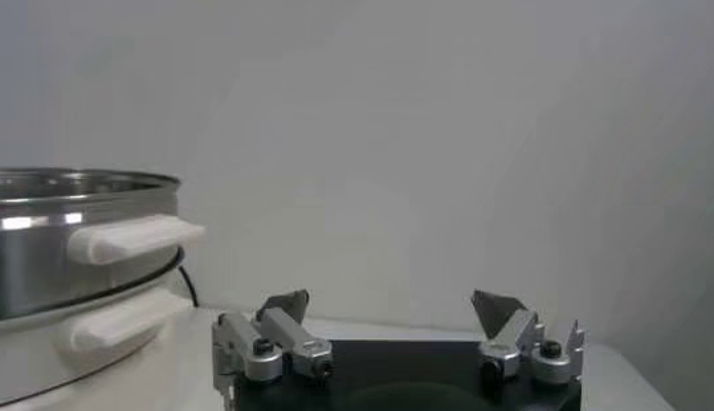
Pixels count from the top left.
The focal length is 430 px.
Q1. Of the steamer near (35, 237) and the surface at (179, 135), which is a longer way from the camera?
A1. It's the surface at (179, 135).

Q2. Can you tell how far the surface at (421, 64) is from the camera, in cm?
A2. The surface at (421, 64) sits about 58.3 cm away.

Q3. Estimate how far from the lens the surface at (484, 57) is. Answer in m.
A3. 0.567 m from the camera.

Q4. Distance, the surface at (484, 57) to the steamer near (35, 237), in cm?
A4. ~51.9 cm

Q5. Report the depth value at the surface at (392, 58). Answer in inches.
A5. Close to 23.2 in.

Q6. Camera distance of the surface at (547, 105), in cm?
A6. 56.2 cm from the camera.

